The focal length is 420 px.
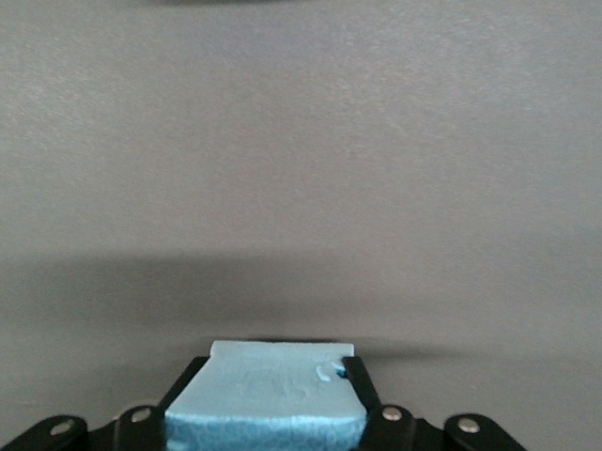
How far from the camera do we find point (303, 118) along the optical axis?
0.17 metres

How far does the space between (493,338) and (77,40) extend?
0.22m

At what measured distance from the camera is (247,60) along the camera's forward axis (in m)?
0.17

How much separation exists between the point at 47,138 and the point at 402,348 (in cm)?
18.0

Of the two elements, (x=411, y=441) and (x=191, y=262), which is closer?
(x=411, y=441)

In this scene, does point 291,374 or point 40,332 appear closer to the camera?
point 291,374

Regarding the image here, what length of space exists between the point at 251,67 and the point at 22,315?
0.491 feet

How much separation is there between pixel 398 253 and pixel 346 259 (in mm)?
23

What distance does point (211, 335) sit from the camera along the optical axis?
18.4cm

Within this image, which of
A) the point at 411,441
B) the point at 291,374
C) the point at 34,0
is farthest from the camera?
the point at 34,0

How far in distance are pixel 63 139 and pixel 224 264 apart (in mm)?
86

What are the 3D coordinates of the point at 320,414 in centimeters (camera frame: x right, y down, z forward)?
(0.5, 5.3, 11.4)

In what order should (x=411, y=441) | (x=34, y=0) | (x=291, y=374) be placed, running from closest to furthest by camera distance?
(x=411, y=441)
(x=291, y=374)
(x=34, y=0)

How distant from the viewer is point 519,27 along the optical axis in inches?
6.78

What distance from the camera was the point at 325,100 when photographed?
174 millimetres

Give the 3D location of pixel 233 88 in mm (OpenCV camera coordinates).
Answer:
(-28, -57, 173)

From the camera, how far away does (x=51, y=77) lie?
17.1 centimetres

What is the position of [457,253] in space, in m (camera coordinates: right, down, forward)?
(0.069, 0.013, 0.182)

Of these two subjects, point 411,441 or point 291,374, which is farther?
point 291,374

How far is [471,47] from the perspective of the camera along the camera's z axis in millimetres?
173

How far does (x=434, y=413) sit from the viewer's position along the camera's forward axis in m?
0.19

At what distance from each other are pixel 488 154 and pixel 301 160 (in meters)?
0.08

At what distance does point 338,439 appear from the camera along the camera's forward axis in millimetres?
112
